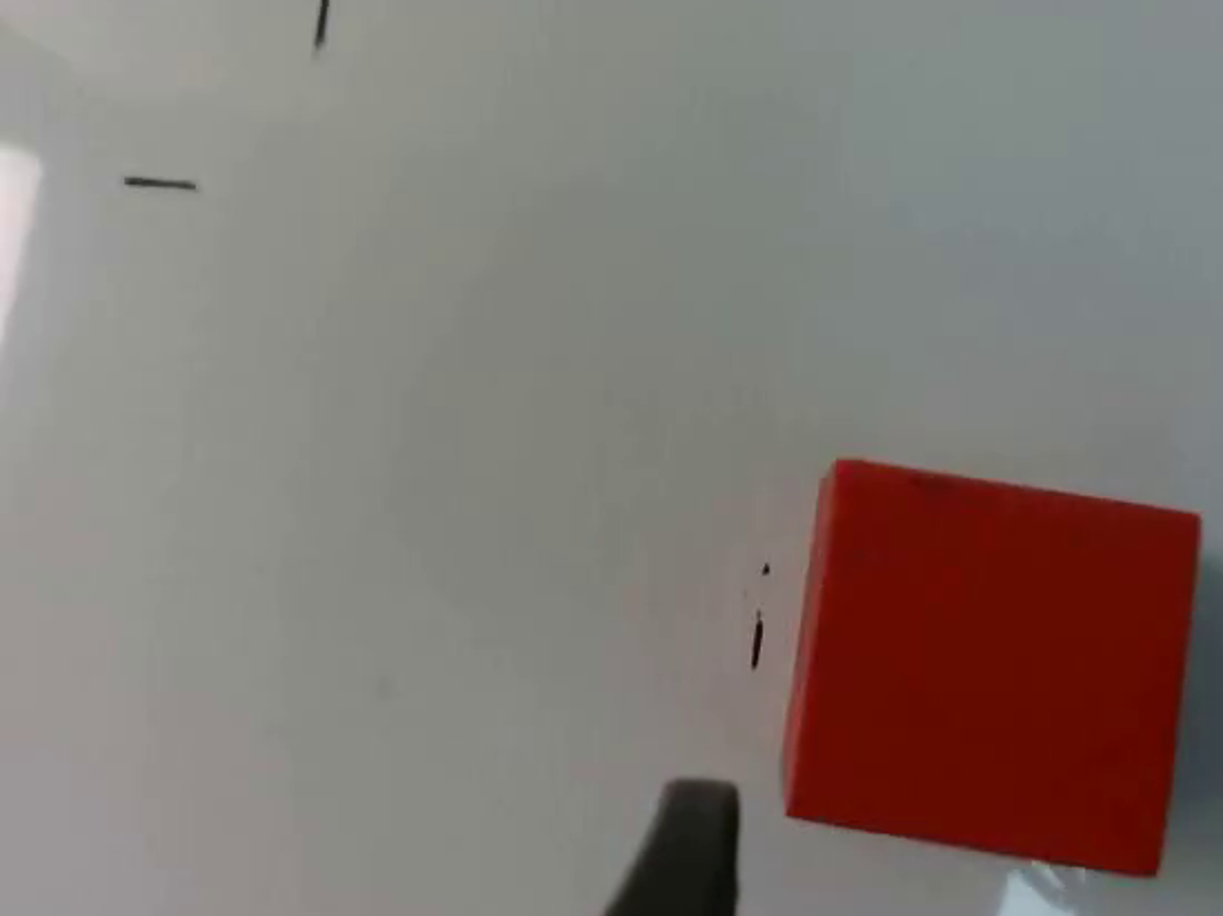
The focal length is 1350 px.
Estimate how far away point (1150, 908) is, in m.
0.227
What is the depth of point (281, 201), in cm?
24.3
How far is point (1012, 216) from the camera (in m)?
0.236
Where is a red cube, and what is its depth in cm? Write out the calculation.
Location: (990, 665)
Opposite edges: (964, 843), (1019, 487)
Apparent span = sqrt((1019 - 964)**2 + (843 - 487)**2) = 360 px
Physical span ~ 4.7 cm
Depth = focal length * physical span / apparent span = 1350 * 4.7 / 360 = 17.6 cm
